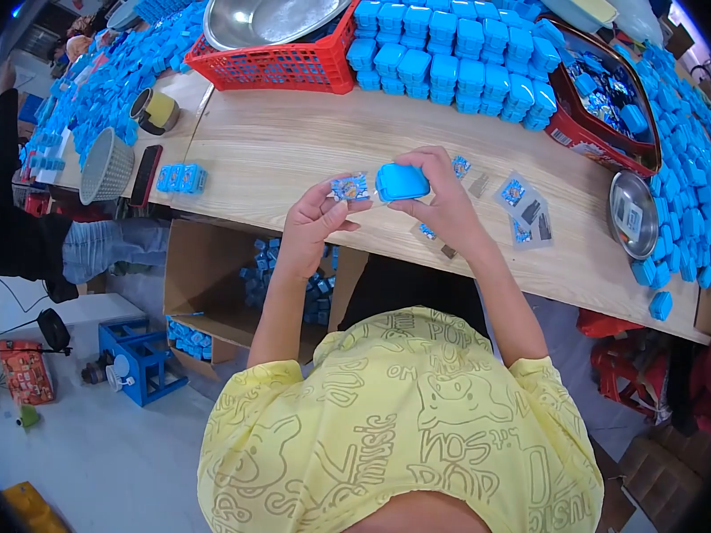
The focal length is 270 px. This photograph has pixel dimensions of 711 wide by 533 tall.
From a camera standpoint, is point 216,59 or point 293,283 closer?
point 293,283

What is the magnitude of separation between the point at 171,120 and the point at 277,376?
0.653 metres

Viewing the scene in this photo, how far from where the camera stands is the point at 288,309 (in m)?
0.357

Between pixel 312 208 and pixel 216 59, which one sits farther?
pixel 216 59

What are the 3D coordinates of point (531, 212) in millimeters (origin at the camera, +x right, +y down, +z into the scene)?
(293, -89, 381)

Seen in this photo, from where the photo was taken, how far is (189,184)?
0.450 m

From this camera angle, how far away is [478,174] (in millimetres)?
396

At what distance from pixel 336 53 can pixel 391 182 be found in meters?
0.265

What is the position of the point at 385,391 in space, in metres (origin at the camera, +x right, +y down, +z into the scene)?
(0.031, 0.128, 0.258)

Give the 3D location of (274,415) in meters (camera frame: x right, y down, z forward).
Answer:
(-0.077, 0.143, 0.225)

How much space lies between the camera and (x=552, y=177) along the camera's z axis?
1.234 ft

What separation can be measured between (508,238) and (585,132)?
257 mm

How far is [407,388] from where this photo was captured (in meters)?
0.265

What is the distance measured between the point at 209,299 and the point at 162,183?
2.048ft

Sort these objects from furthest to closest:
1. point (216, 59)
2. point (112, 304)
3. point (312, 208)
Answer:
point (112, 304), point (216, 59), point (312, 208)

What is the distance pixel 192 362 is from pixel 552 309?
1694mm

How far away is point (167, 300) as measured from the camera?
0.777 m

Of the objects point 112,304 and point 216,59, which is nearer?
point 216,59

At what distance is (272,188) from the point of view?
18.12 inches

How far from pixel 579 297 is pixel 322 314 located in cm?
89.5

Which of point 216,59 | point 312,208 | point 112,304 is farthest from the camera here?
point 112,304

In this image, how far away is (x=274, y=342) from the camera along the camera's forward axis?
0.366m

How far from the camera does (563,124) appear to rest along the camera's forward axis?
12.85 inches
